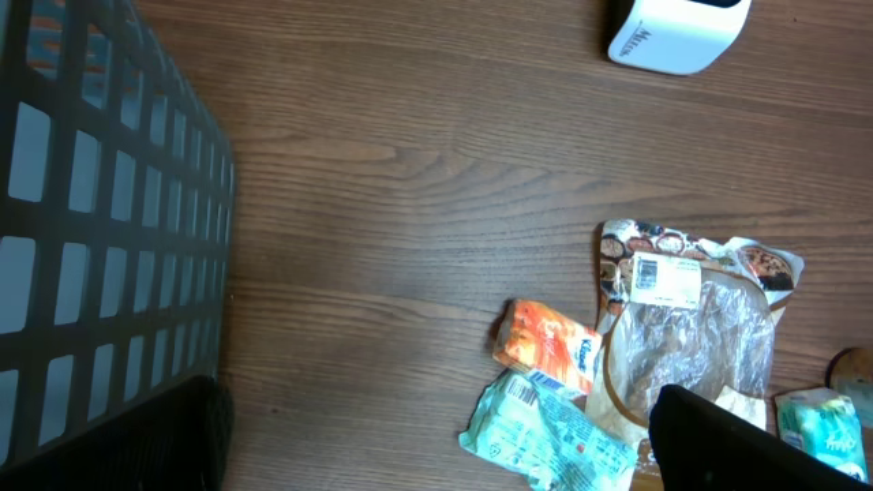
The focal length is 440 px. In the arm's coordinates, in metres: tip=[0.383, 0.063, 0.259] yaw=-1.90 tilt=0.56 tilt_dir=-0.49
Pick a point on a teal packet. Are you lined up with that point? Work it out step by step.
Teal packet: pixel (532, 434)
Where the gripper would land: (404, 319)
Gap right in the picture ≈ 0.101 m
Gap up in the picture ≈ -0.087 m
Picture right, in the arm's axes = (cos(yaw), sin(yaw)) = (cos(-1.90), sin(-1.90)) = (-0.323, -0.946)
Picture up, in the arm's axes = (-sin(yaw), cos(yaw)) = (0.946, -0.323)
Move = gap right × picture right + gap up × picture up = 0.101 × (-0.323, -0.946) + (-0.087) × (0.946, -0.323) = (-0.115, -0.067) m
Target = tip + move = (0.383, 0.063) + (-0.115, -0.067) = (0.268, -0.004) m
Distance to move = √((-0.115)² + (-0.067)²) = 0.133 m
Lined up (within 0.02 m)? 0.133 ≥ 0.02, so no
